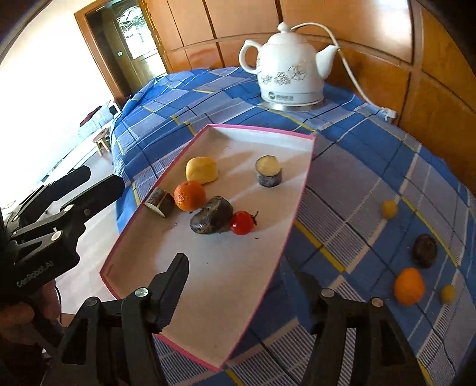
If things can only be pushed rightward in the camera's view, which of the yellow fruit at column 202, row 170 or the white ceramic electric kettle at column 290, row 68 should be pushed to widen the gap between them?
The white ceramic electric kettle
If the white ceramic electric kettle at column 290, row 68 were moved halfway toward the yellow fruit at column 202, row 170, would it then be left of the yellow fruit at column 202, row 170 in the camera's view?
No
